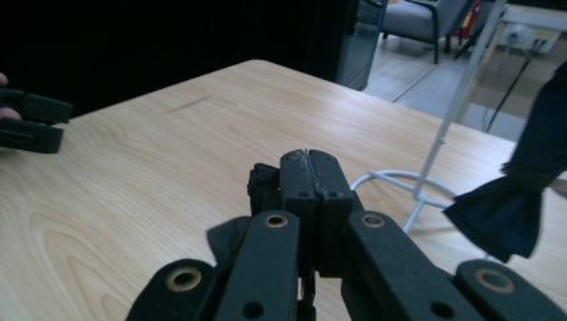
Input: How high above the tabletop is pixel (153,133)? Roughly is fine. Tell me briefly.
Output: It's 0 cm up.
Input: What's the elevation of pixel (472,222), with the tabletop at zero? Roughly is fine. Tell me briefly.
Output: Its height is 7 cm.
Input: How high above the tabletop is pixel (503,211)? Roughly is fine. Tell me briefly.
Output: It's 8 cm up.
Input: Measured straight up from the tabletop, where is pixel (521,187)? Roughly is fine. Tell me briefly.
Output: It's 10 cm up.
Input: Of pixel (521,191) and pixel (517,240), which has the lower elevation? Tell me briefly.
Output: It's pixel (517,240).
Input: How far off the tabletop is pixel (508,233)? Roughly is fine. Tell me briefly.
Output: Its height is 7 cm.
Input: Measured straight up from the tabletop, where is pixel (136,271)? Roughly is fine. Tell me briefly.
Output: Its height is 0 cm.
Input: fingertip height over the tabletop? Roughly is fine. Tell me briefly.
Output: The drop is 13 cm.
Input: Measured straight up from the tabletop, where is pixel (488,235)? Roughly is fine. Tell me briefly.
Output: Its height is 7 cm.
